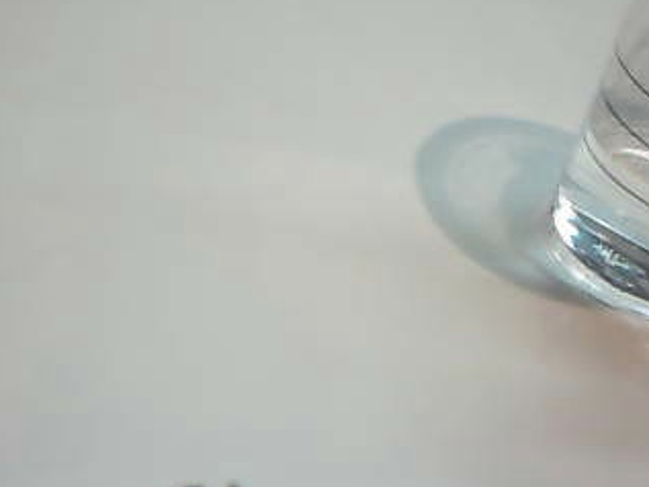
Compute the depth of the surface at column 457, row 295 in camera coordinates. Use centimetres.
30.4 cm
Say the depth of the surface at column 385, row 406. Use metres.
0.266 m
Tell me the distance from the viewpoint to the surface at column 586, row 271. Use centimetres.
31.8 cm
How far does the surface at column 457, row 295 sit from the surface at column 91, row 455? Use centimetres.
12.7 cm
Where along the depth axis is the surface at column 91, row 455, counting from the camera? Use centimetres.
23.4 cm
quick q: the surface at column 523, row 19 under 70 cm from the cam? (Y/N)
Y
